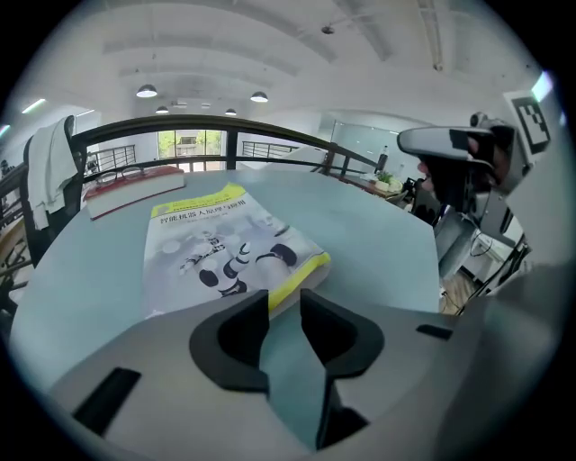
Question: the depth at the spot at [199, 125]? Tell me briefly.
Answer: Its depth is about 529 millimetres.

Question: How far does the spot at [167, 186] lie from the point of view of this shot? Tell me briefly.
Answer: Looks like 301 millimetres.

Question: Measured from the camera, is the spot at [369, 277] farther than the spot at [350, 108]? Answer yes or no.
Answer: no

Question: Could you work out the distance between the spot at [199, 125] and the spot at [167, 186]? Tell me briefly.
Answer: ~483 millimetres

